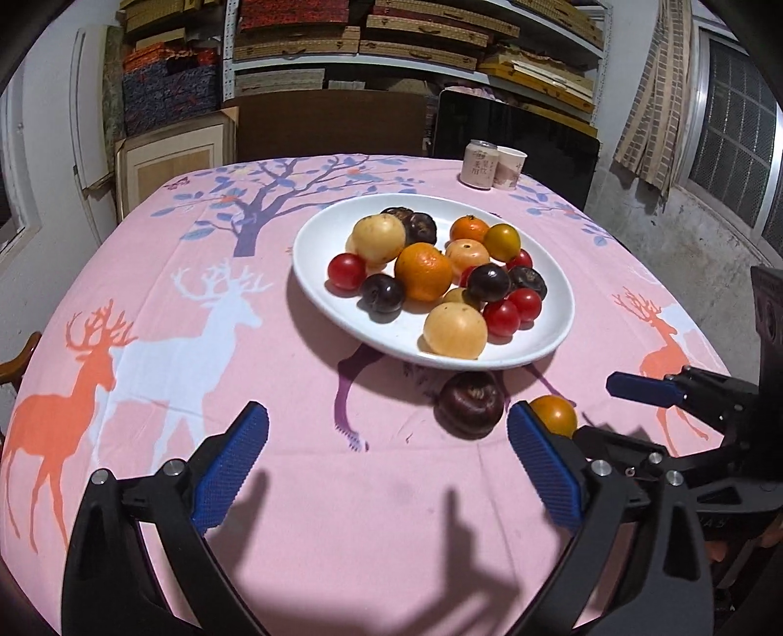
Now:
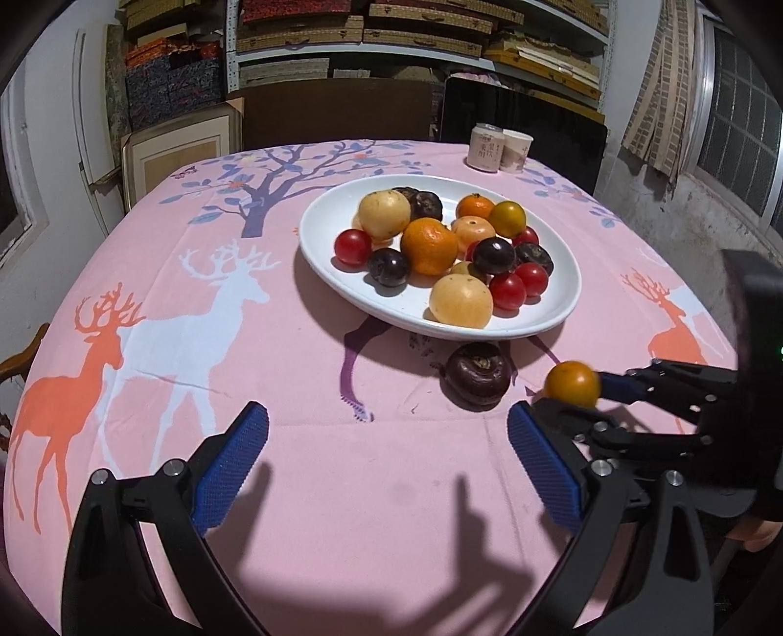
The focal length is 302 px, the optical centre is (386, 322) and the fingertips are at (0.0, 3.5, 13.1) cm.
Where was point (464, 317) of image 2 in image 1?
[458, 348]
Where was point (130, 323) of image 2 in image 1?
[122, 343]
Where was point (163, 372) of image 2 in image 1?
[156, 396]
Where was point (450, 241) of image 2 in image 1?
[445, 267]
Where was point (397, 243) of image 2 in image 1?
[391, 269]
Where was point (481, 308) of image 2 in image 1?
[475, 339]
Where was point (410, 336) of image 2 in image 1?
[404, 364]
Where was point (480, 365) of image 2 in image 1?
[474, 395]
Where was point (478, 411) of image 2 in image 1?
[472, 439]
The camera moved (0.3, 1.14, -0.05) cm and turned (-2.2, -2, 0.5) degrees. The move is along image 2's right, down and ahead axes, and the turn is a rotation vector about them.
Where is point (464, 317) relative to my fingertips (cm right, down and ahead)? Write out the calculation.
Match in image 1: (458, 348)
Lens distortion: small
Without the rotation = (458, 348) rotated by (2.2, 2, -0.5) degrees = (469, 336)
Shift in y = 336 - 317 = 19 px
Pixels from centre = 336 - 322 = 14 px
Depth = (focal length × move down - pixels from centre × move ahead) / shift = (302 × 1.14 - 14 × (-0.05)) / 19 = (344.28 - (-0.7)) / 19 = 344.98 / 19 = 18.2 cm
Right of the camera = (x - centre x) × depth / focal length = (464 - 386) × 18.2 / 302 = 4.7 cm
Down from the camera = (y - centre y) × depth / focal length = (317 - 322) × 18.2 / 302 = -0.3 cm
From the fingertips = (right, down, depth) - fingertips = (4.7, -0.3, 18.2) - (0.0, 3.5, 13.1) = (4.7, -3.8, 5.1) cm
Between the fingers? no
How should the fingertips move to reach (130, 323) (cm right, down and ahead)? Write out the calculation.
Match in image 1: (122, 343)
Lens distortion: too large to triangulate
Depth by eye ≈ 18.3 cm
Right of the camera ≈ -21.3 cm
Down from the camera ≈ 0.1 cm
From the fingertips = (right, down, depth) - fingertips = (-21.3, 0.1, 18.3) - (0.0, 3.5, 13.1) = (-21.3, -3.4, 5.2) cm
Between the fingers? no
